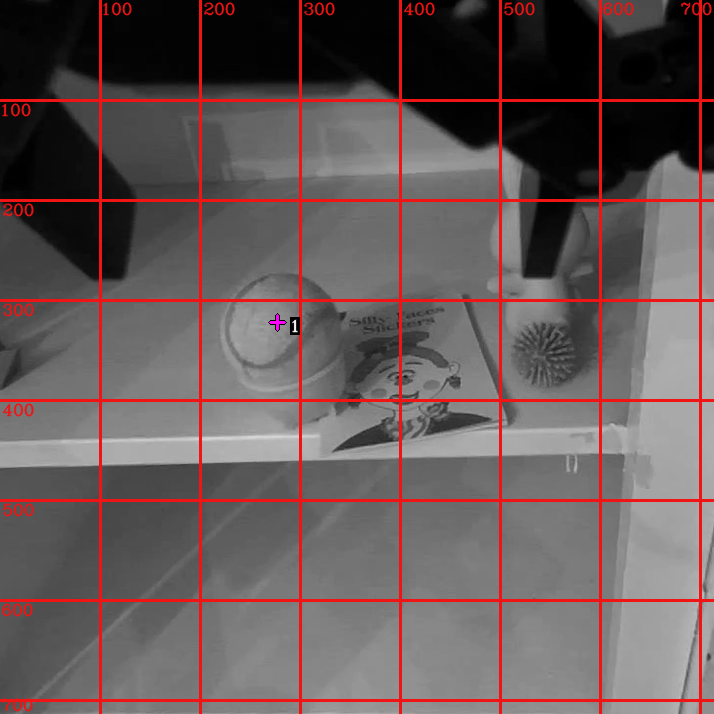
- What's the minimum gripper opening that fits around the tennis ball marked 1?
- 6.0 centimetres
